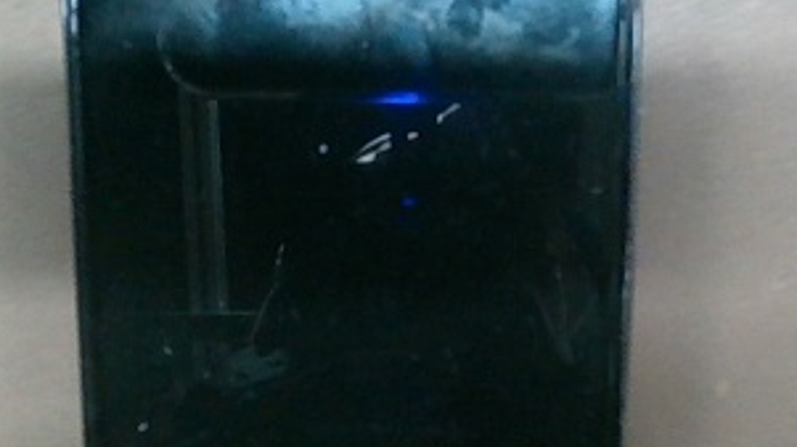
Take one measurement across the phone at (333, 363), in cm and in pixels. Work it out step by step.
Actual size ≈ 7.0 cm
Edge pixels: (83, 363), (623, 363)
Size in the image = 623 − 83 = 540 px
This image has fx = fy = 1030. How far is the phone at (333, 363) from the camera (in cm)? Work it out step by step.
Depth = focal length × actual size ÷ size in the image = 1030 × 7.0 ÷ 540 = 13.4 cm
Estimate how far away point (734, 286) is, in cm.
14.4
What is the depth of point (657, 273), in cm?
14.4
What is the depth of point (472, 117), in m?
0.126
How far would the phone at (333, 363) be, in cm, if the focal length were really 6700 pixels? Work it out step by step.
Depth = focal length × actual size ÷ size in the image = 6700 × 7.0 ÷ 540 = 86.9 cm
